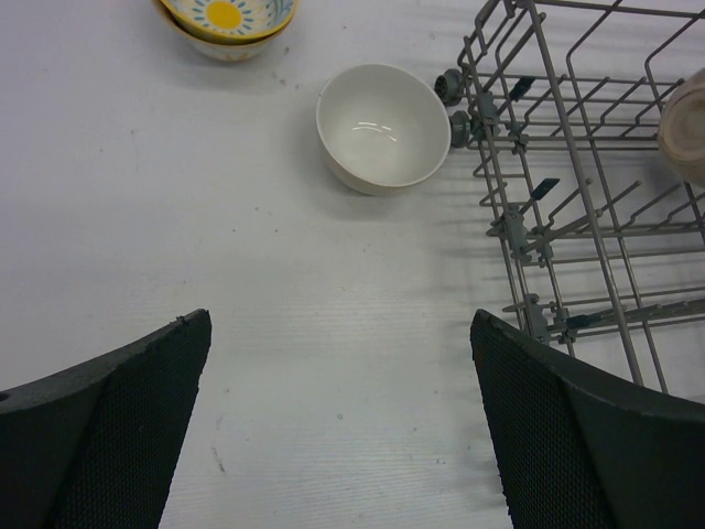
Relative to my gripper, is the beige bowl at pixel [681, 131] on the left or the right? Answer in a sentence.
To reach the beige bowl at pixel [681, 131], the hand has to go right.
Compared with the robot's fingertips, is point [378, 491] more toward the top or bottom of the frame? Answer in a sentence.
Point [378, 491] is nearer the bottom of the frame than the robot's fingertips.
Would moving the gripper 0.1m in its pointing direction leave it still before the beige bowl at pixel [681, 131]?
Yes
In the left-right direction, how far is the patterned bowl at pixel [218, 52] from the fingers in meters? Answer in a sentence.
Seen from the wrist camera, the patterned bowl at pixel [218, 52] is offset from the fingertips by 0.109m left.
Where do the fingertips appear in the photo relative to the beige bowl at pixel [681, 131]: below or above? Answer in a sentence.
In the photo, the fingertips are below the beige bowl at pixel [681, 131].
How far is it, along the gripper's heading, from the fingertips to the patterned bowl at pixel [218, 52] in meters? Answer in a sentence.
Depth-wise, along the approach, the patterned bowl at pixel [218, 52] lies in front of the fingers by 0.297m.
